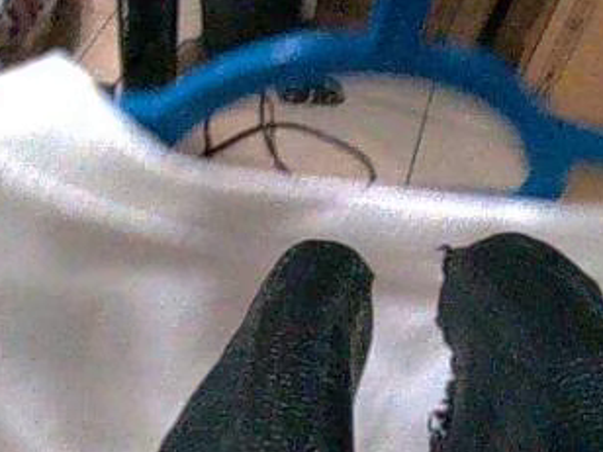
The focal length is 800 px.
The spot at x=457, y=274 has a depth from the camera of 101 mm.
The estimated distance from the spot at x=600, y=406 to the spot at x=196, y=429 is 33 mm.
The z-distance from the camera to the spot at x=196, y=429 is 65 mm.
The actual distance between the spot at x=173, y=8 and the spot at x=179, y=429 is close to 1085 mm.
